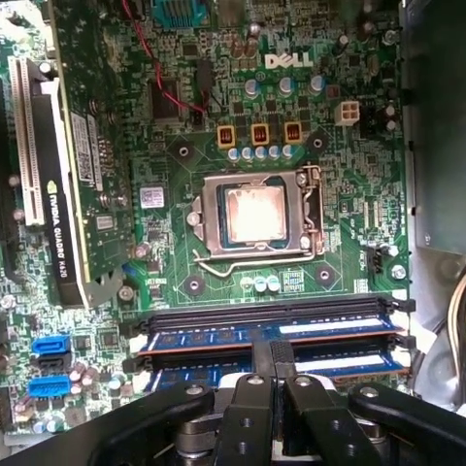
- Is the CPU socket more than 30 millimeters wide from edge to edge?
Options: Yes | No
- Yes
- If the motherboard at (179, 157) had to go to where the CPU socket at (246, 216) is, what would the move be in the camera's left/right, up/down and forward/back directions?
Options: right 37 millimeters, then up 33 millimeters, then back 2 millimeters | left 37 millimeters, then down 33 millimeters, then back 2 millimeters | left 37 millimeters, then up 33 millimeters, then back 2 millimeters | right 37 millimeters, then down 33 millimeters, then back 2 millimeters
- right 37 millimeters, then down 33 millimeters, then back 2 millimeters
